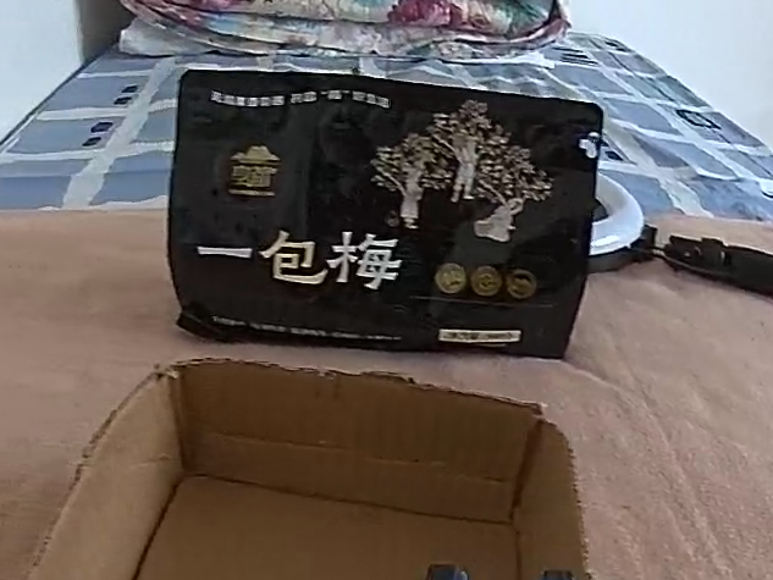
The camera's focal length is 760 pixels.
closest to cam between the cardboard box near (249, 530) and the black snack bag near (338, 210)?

The cardboard box

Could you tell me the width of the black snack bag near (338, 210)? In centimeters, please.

14.8 cm

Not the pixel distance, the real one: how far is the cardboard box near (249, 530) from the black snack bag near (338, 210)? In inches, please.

7.2 in

